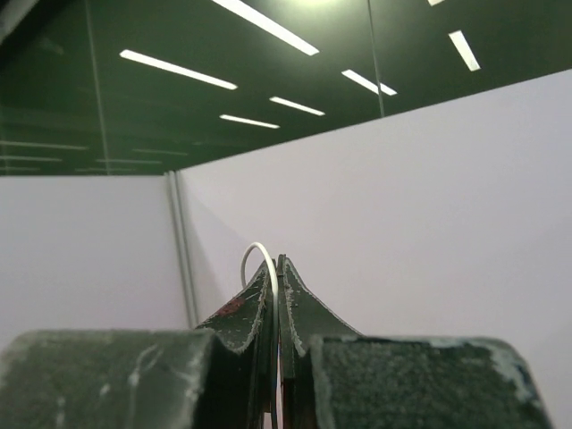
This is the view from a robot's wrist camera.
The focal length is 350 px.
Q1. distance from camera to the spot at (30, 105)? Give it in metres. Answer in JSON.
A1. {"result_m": 2.36}

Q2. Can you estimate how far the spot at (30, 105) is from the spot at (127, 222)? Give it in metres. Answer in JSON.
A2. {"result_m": 2.14}

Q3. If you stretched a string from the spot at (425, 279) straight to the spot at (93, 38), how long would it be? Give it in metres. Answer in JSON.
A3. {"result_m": 2.28}

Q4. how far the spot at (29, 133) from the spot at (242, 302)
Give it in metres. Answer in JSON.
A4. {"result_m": 3.13}

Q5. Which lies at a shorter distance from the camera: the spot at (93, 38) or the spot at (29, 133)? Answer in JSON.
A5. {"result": "spot at (93, 38)"}

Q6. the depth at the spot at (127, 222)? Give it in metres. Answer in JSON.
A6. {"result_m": 0.88}

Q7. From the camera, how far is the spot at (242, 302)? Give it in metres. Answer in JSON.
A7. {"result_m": 0.10}

